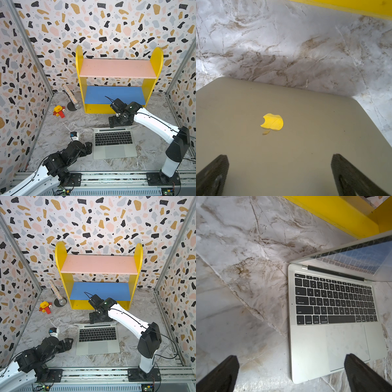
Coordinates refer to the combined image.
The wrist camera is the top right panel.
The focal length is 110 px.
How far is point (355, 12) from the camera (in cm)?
21.2
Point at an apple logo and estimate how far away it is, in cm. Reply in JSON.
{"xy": [272, 122], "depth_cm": 14.7}
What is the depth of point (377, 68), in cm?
22.2
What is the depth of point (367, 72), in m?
0.23
